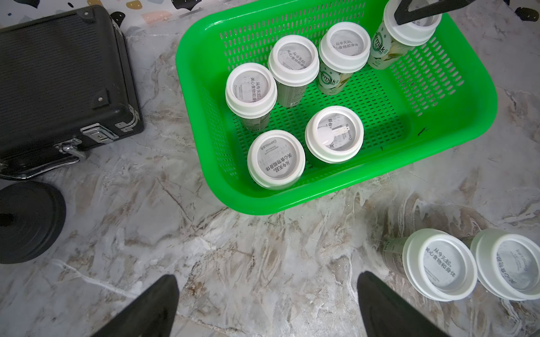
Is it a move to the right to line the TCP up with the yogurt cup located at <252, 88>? no
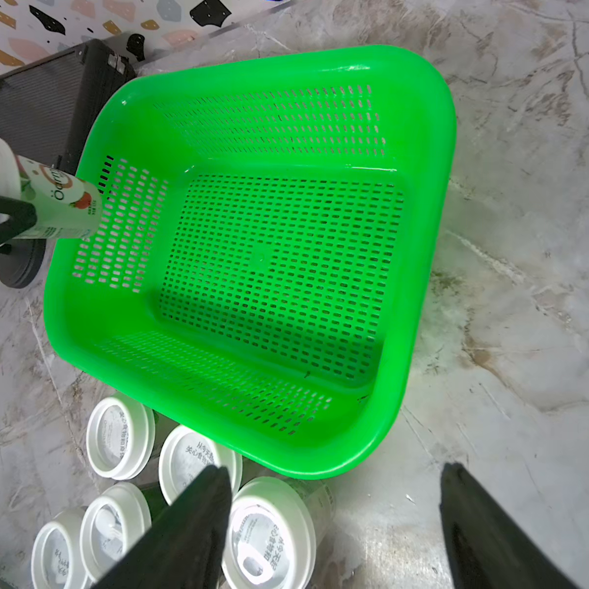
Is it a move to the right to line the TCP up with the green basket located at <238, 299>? no
